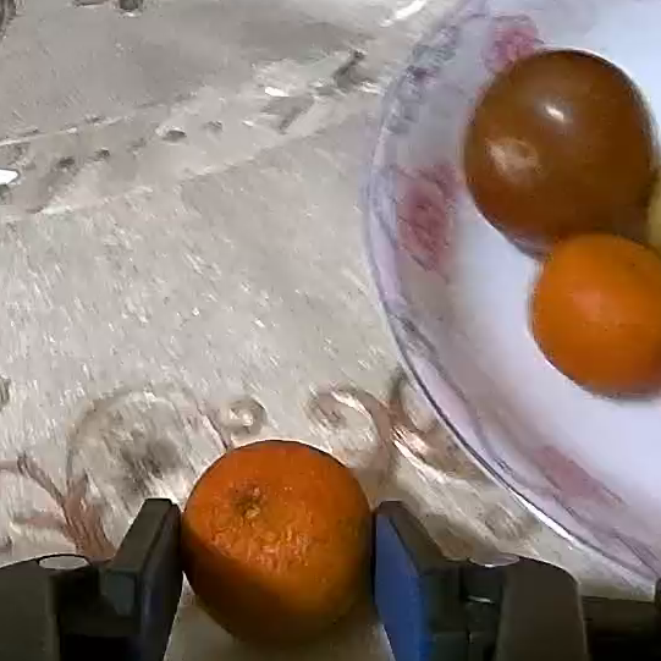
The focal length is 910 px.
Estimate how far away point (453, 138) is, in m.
0.198
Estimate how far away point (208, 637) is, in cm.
16.6
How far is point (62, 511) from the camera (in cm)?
18.6
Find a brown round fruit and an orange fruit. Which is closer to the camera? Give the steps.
Brown round fruit: at (561, 133), depth: about 16.7 cm
Orange fruit: at (276, 519), depth: about 13.2 cm
Depths: 13.2 < 16.7
Closer: orange fruit
